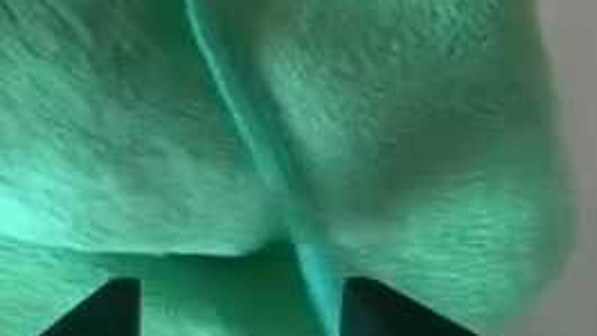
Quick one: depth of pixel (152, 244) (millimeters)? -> 133 mm
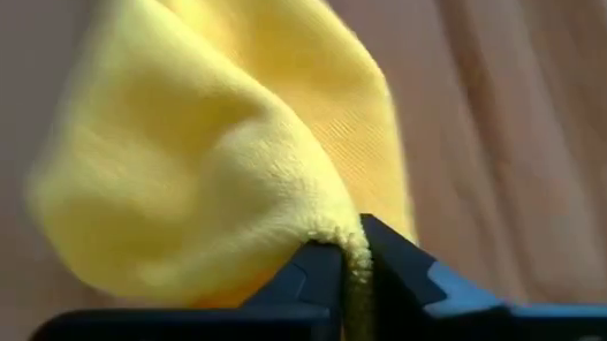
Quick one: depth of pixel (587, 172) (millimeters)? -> 190 mm
